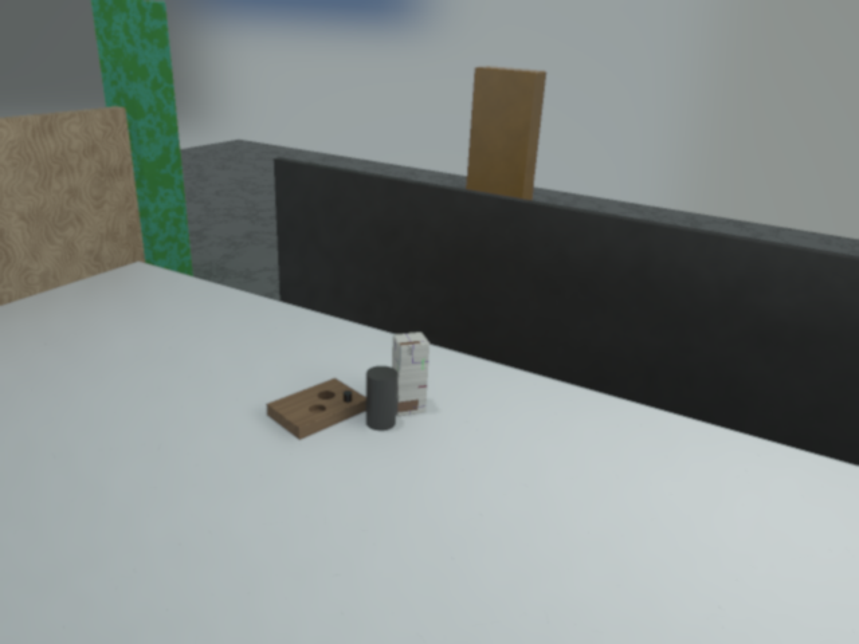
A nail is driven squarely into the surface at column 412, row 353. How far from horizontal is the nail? 0 degrees
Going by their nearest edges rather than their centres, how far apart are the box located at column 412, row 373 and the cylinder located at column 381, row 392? 0.2 inches
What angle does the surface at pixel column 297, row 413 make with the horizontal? 0 degrees
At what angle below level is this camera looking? 24 degrees
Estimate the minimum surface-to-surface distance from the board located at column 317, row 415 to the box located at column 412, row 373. 1.0 inches
